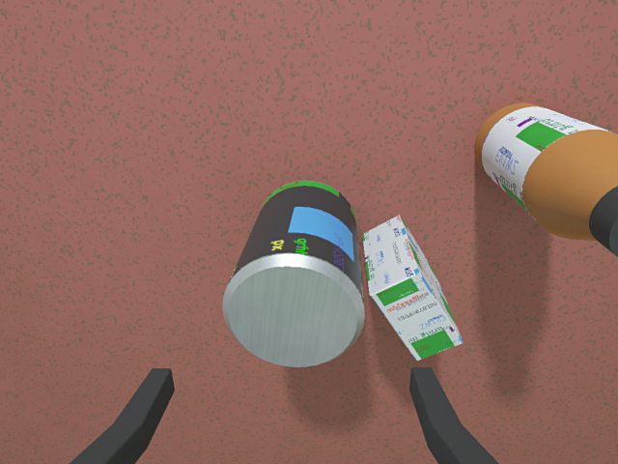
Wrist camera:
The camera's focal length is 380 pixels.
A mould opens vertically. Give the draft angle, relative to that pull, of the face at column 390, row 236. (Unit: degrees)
0 deg
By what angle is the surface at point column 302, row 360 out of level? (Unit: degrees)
0 deg
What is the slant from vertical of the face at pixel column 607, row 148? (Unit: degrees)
26 deg
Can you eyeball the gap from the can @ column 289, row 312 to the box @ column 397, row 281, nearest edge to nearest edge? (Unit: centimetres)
0.6 centimeters
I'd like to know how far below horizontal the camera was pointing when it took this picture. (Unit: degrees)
62 deg
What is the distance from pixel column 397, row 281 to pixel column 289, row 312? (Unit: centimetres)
6.7 centimeters
